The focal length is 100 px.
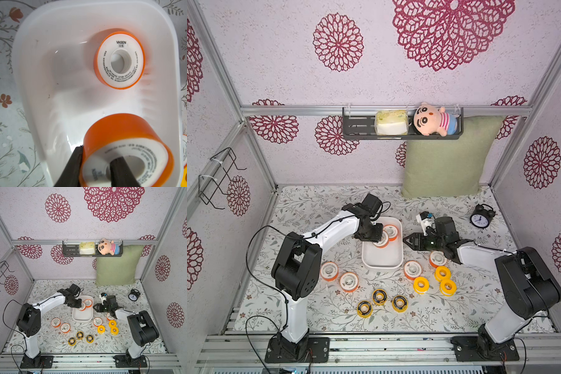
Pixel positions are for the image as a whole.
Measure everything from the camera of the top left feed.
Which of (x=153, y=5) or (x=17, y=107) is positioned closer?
(x=153, y=5)

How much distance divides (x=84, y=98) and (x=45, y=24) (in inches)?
3.62

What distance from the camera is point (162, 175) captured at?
0.078m

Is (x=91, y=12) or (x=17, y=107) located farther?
(x=17, y=107)

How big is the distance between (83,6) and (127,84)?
9.6 centimetres

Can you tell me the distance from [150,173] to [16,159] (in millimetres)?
176

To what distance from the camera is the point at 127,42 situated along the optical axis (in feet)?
0.442

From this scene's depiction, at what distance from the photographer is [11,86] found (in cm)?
14.4

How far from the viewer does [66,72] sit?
14.5 centimetres

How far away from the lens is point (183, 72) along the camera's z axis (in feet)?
0.598

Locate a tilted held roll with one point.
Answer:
(120, 129)

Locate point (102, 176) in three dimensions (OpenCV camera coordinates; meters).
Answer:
(0.007, 0.054, 0.073)

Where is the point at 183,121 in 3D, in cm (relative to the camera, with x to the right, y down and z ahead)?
(17.8, 5.2, 19.7)

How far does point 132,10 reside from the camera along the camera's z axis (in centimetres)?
10.8

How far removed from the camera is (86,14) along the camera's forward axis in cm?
10.3

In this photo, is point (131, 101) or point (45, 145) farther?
point (131, 101)

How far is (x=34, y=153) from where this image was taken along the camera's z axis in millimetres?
160

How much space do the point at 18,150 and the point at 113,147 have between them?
0.156 m
